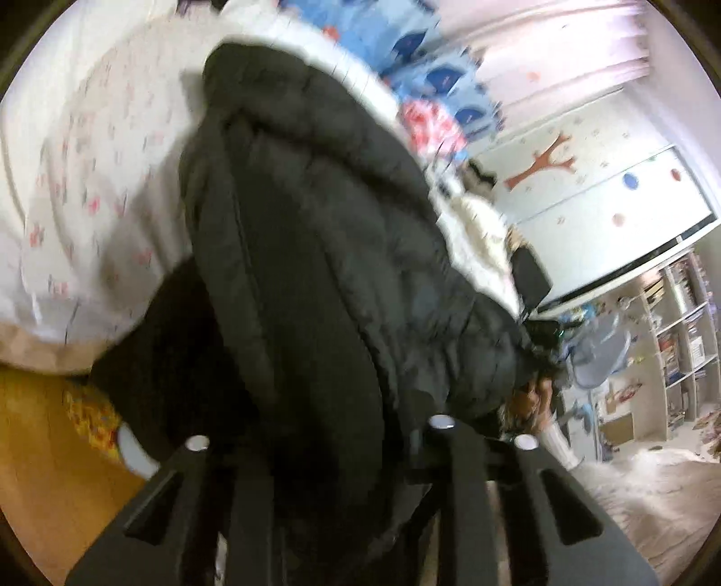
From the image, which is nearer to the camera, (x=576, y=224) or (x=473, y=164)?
(x=576, y=224)

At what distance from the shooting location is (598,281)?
51.08 inches

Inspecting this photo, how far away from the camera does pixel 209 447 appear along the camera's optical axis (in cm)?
6.7

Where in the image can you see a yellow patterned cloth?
[90, 419]

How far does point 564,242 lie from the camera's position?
1447 mm

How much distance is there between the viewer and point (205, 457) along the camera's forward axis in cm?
6.2

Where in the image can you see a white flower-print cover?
(90, 189)

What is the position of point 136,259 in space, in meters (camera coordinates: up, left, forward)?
(0.030, 0.161, 0.147)

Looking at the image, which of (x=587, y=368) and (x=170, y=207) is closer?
(x=170, y=207)

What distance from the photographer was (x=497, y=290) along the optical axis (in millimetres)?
976

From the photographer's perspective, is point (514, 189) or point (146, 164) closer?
point (146, 164)

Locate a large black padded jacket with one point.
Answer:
(325, 252)

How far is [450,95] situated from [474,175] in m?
0.463

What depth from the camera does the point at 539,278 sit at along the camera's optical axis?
4.803ft

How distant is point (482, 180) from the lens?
5.654ft

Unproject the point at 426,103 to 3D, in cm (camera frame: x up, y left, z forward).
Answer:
(85.9, -28.0, 95.5)

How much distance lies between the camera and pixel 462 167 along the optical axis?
1249mm

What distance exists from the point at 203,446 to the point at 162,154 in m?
0.242

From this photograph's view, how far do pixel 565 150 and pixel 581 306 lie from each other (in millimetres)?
1093

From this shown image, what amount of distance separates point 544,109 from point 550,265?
3.584 feet
